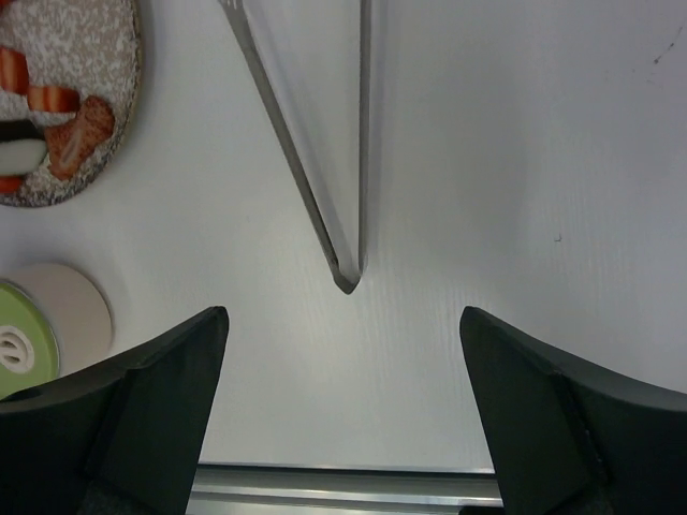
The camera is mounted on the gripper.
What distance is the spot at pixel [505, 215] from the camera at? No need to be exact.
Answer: 30 cm
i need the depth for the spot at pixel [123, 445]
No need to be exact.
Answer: 8 cm
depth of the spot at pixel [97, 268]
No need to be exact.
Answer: 39 cm
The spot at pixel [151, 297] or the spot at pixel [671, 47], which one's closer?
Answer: The spot at pixel [671, 47]
